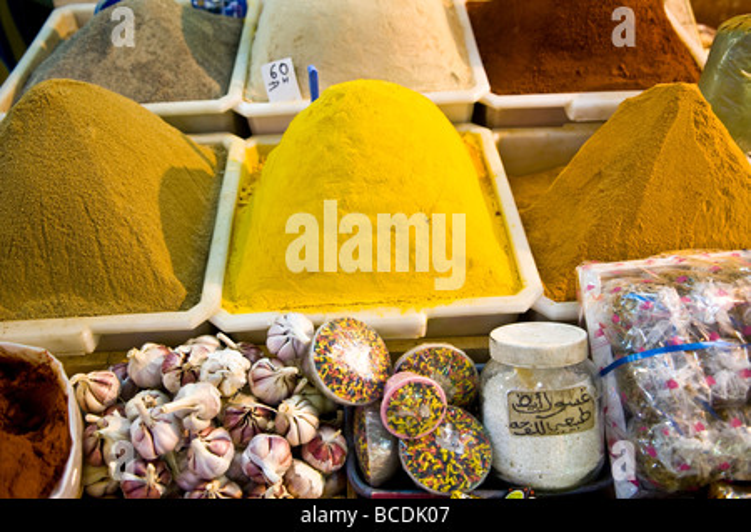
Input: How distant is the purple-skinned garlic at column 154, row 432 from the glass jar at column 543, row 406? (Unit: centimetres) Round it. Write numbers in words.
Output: thirty-eight centimetres
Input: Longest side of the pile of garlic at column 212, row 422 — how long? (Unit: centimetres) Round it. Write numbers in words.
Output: twenty-five centimetres
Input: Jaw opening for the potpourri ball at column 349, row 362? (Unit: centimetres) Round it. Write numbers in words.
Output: nine centimetres
